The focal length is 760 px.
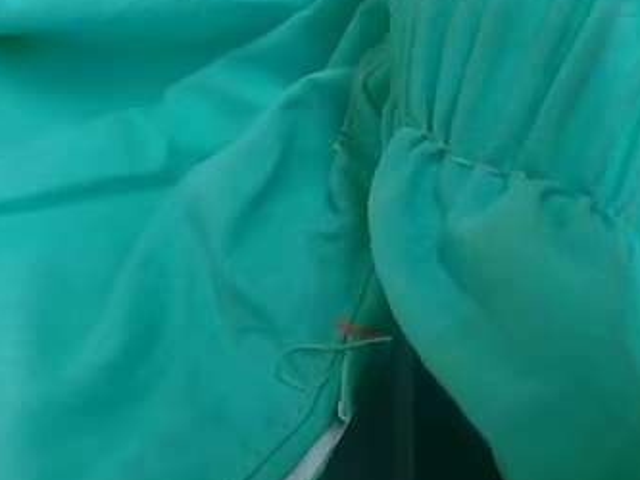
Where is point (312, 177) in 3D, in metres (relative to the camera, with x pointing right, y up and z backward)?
(-0.001, 0.008, -0.102)

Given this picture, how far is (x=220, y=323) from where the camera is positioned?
0.098 metres

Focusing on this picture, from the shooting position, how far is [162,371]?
0.100 metres

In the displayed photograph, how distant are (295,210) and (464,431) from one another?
0.152 feet

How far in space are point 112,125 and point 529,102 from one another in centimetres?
7.8

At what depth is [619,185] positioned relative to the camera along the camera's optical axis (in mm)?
61

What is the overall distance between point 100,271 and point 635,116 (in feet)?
0.247

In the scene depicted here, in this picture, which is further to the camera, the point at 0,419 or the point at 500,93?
the point at 0,419

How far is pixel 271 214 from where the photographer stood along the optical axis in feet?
0.332

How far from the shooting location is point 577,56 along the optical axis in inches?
2.37

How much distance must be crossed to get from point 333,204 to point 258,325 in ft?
0.060

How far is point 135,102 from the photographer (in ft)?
0.408

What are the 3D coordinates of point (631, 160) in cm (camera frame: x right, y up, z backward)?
(2.6, 0.7, -6.1)

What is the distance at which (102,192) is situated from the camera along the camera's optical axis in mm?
117

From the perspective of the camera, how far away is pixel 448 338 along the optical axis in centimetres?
6.2

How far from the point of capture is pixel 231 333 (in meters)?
0.097

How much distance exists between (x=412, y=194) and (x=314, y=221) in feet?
0.114

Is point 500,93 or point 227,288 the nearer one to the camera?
point 500,93

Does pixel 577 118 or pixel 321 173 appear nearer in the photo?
pixel 577 118

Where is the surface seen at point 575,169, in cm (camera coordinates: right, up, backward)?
(2.1, 0.6, -6.1)
